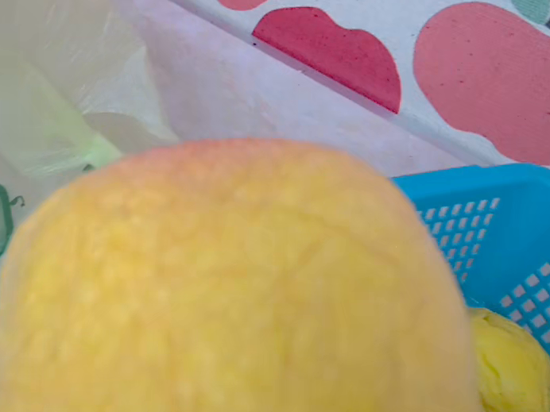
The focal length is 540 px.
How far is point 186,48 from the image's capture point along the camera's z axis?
550 mm

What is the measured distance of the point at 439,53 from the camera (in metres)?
0.538

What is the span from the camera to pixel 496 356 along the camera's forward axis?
36.0 centimetres

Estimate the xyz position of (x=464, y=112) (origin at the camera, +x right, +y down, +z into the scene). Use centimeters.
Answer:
(18.8, -9.3, 56.5)

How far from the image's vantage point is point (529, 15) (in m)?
0.480

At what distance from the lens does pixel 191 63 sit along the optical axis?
53.9 centimetres

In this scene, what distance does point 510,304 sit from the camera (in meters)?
0.445

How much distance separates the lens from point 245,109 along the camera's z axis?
1.705 feet

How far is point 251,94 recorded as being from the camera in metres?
0.536

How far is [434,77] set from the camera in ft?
1.818
